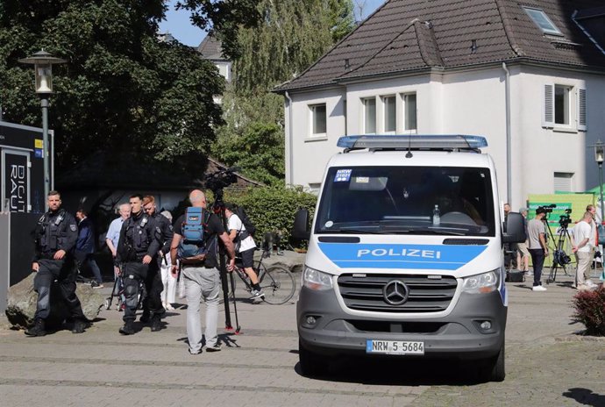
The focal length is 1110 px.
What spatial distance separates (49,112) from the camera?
27156 mm

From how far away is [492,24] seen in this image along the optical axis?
129ft

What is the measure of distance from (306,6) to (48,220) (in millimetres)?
39070

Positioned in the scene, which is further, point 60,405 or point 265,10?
point 265,10

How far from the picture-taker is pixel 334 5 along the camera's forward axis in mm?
61938

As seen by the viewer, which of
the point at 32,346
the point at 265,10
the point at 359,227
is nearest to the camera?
the point at 359,227

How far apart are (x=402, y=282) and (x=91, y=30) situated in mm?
18365

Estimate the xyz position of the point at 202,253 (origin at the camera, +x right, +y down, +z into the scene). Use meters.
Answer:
(-1.16, 0.59, 12.91)

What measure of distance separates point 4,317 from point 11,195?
3155 mm

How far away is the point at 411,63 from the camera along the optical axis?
130 ft

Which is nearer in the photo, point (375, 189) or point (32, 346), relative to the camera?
point (375, 189)

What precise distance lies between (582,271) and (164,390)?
626 inches

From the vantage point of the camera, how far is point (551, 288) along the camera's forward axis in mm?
25438

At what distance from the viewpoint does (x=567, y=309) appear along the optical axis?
1967 centimetres

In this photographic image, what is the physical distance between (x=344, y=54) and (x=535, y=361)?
3310 cm

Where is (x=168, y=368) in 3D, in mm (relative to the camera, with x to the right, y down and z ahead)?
(-1431, 1769, 11852)

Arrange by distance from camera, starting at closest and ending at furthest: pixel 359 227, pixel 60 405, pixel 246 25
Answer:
pixel 60 405, pixel 359 227, pixel 246 25

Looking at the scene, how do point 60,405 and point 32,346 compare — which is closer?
point 60,405

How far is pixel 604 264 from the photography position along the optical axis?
20.0 metres

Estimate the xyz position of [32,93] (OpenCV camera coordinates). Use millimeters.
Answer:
(-6608, -2697, 27141)

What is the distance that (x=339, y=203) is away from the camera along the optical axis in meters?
11.8

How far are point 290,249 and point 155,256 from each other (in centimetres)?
1938

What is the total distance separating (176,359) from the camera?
12.7 metres
